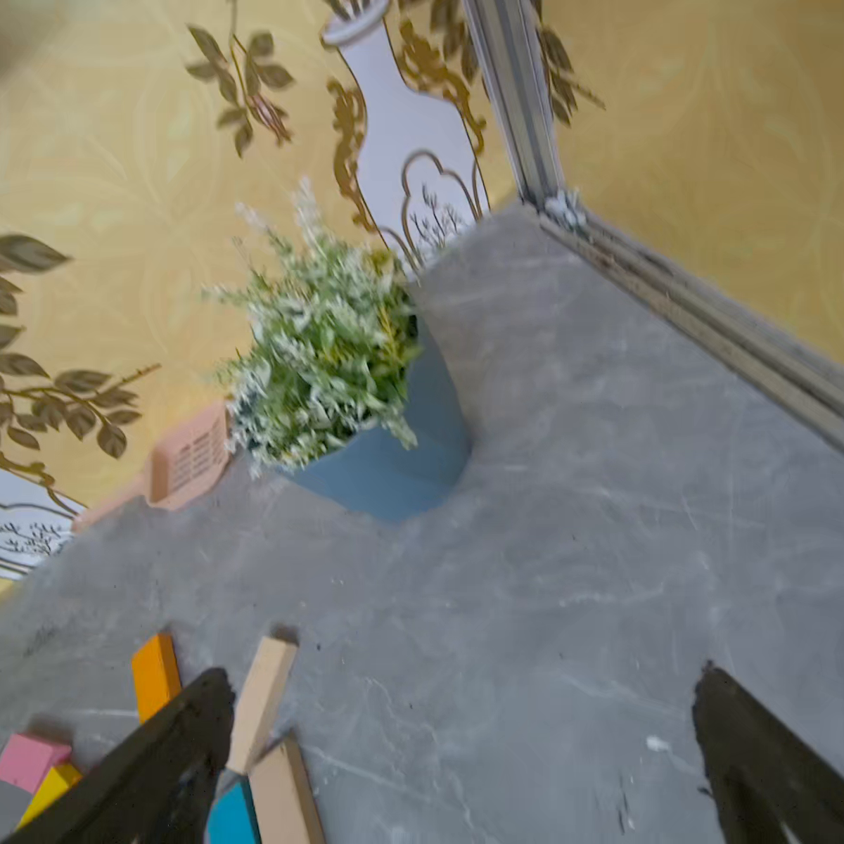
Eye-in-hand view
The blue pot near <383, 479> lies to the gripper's left.
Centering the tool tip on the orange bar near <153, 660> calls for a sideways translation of 24.3 cm to the left.
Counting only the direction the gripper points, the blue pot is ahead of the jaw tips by 18.9 cm.
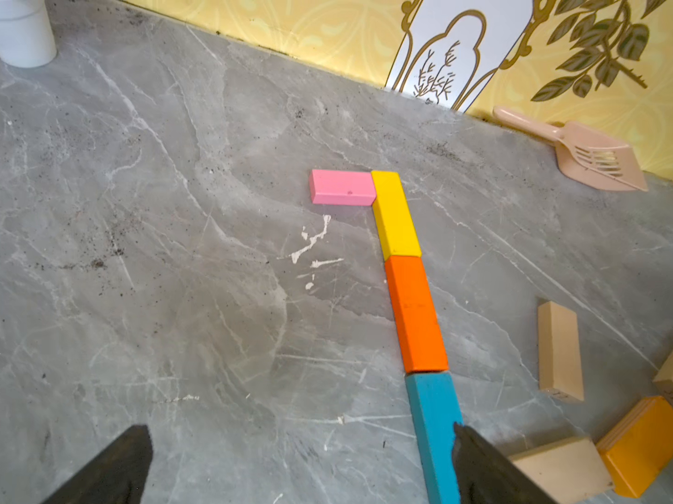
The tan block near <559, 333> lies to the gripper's right.
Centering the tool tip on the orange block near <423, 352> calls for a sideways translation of 9.6 cm to the right.
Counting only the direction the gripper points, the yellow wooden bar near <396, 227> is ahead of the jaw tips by 20.4 cm.
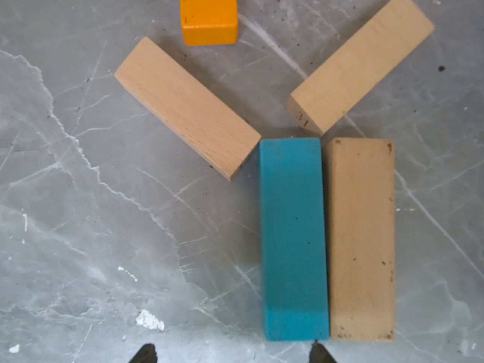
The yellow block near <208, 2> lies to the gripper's left.
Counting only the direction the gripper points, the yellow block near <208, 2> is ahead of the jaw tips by 9.8 cm.
